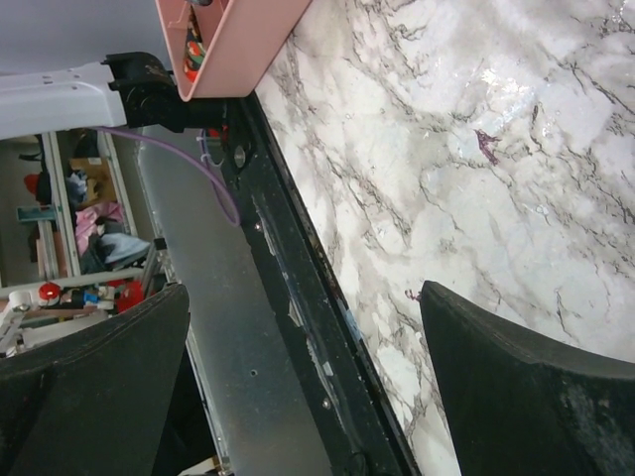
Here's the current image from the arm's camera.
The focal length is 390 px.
Q: How far do I need to slide sideways to line up with the pink divided tray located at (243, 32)? (in centimeters)
A: 6.7 cm left
Q: How much approach distance remains between the fingertips and the pink divided tray? (in centimeters)
A: 32.4 cm
